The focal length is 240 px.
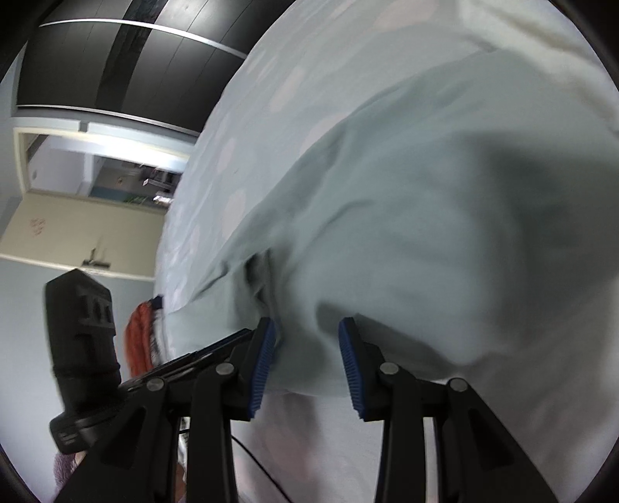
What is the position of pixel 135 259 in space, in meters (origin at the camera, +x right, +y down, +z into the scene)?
(-1.398, -0.021, 1.569)

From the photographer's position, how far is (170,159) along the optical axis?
7.409 feet

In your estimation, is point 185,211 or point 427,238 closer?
point 427,238

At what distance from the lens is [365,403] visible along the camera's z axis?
64 mm

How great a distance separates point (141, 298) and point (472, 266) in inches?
82.38

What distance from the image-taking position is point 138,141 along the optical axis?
4.024 feet

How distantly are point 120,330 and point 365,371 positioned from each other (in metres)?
2.031

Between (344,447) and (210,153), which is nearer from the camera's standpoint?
(344,447)

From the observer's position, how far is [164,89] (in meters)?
1.023

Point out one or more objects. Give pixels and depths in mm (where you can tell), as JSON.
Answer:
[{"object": "orange-red cloth", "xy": [139, 341], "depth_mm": 609}, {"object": "dark wardrobe", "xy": [116, 70]}]

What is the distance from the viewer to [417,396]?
0.197 feet

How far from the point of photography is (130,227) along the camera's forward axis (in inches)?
62.99

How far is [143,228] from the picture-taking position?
1.687 meters

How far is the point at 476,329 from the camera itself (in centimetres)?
8.4

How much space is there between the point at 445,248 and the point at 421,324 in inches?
1.49

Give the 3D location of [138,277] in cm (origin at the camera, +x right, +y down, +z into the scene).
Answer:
(-134.8, 12.5, 155.1)

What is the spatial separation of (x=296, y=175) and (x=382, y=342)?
0.134 m

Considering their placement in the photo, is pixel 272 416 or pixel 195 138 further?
pixel 195 138
